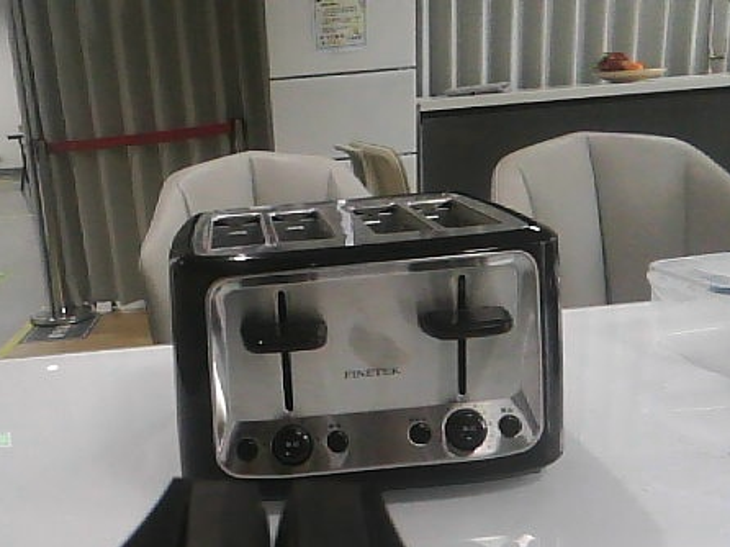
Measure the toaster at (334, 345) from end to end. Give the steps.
True size: about 24.7 cm
Edge pixels: (175, 355), (559, 331)
Size in the image = sqrt((559 - 175)^2 + (355 - 331)^2) = 385 px
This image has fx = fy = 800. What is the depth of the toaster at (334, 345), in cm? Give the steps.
Depth = focal length * true size / size in the image = 800 * 24.7 / 385 = 51.3 cm
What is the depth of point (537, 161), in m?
1.350
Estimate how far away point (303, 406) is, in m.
0.524
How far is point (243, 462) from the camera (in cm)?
52.5
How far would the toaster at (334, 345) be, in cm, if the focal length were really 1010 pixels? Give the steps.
Depth = focal length * true size / size in the image = 1010 * 24.7 / 385 = 64.8 cm
